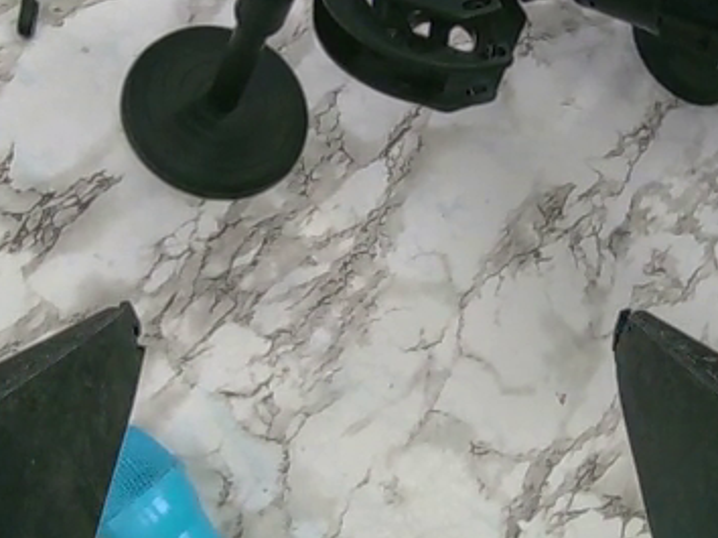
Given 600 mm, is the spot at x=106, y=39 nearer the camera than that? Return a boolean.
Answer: True
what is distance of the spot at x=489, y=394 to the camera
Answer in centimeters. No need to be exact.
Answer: 49 cm.
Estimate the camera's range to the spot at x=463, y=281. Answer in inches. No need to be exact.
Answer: 20 in.
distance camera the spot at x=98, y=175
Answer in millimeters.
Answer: 451 mm.
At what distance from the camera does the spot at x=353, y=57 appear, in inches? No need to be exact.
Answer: 12 in.
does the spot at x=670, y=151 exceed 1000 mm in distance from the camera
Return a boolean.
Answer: False
